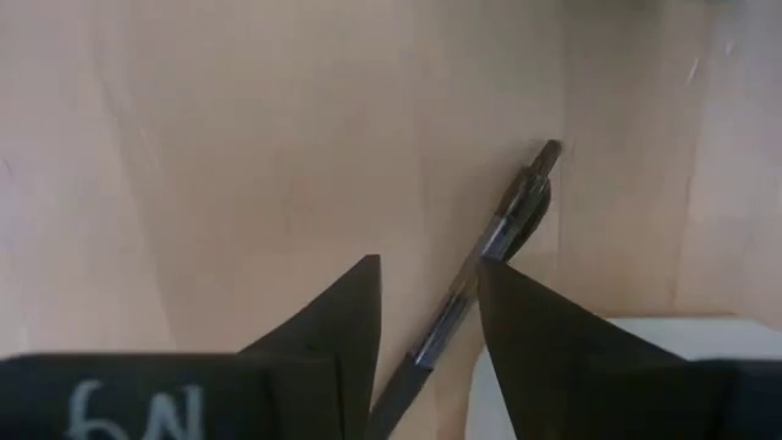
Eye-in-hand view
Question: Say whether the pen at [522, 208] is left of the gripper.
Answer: No

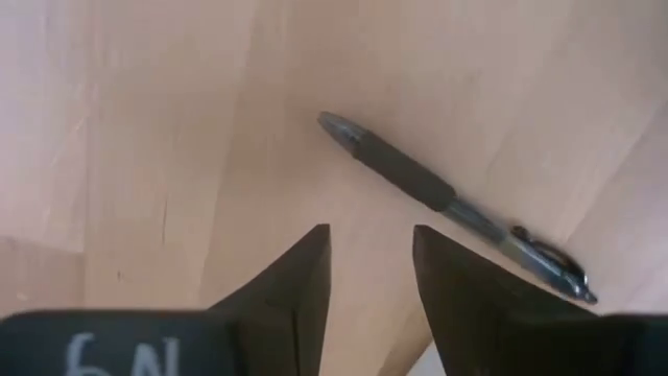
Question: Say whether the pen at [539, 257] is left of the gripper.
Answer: No

